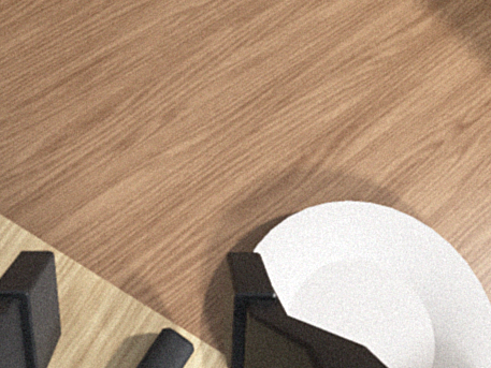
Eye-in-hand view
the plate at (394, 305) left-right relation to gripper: right
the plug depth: 29.1 cm
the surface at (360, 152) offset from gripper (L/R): 14.4 cm to the right
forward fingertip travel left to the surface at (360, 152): 26.3 cm
